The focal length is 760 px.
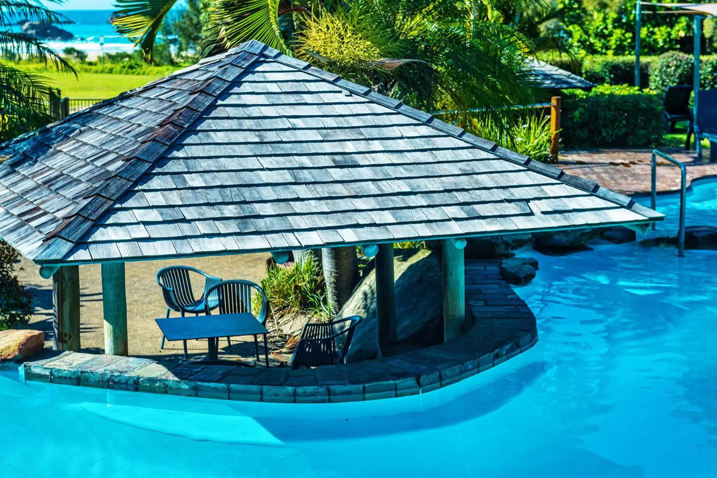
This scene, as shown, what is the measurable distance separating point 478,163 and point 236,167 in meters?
2.40

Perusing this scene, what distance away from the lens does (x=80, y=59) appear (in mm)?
63188

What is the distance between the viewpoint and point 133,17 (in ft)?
39.1

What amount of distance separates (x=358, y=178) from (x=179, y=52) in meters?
52.9

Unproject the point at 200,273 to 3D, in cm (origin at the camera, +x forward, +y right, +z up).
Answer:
(937, -193, -42)

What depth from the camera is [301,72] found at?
837 centimetres

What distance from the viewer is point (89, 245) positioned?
584 cm

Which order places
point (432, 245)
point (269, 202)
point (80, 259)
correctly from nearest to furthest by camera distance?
point (80, 259) < point (269, 202) < point (432, 245)

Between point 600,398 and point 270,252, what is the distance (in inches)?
150

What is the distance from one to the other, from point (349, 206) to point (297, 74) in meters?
2.23

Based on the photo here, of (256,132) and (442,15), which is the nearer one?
(256,132)

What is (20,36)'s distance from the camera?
12.0 m

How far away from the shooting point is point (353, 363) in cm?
762

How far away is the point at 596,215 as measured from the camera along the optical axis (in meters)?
7.16

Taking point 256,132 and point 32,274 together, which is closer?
point 256,132

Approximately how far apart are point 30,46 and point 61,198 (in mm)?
6687

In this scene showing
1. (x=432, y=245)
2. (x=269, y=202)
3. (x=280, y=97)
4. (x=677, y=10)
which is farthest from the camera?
(x=677, y=10)

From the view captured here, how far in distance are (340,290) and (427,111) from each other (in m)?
3.44

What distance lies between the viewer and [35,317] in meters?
10.7

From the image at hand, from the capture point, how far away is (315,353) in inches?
309

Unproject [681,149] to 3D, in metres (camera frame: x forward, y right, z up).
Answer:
(19.70, 8.31, 2.32)

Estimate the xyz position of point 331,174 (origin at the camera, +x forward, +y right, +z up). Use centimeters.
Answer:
(712, -25, 60)

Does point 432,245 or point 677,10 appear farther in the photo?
point 677,10
